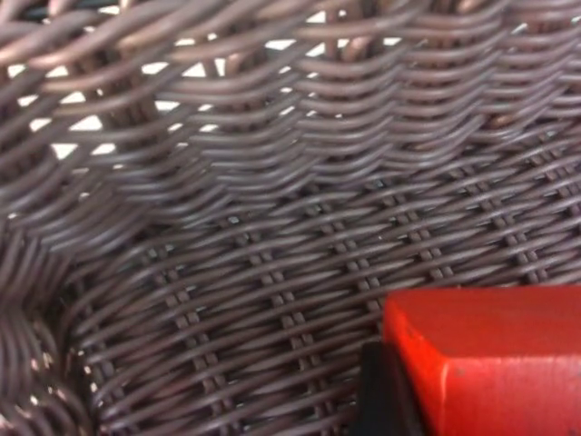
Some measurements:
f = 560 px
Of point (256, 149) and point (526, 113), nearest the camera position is point (256, 149).
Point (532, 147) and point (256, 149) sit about 8 cm from each other.
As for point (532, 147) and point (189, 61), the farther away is point (532, 147).
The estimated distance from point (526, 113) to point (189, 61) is 10 cm.
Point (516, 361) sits 8 cm from the camera.
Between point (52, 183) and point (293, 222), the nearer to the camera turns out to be point (52, 183).
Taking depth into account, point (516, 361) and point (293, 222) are 7 cm apart.
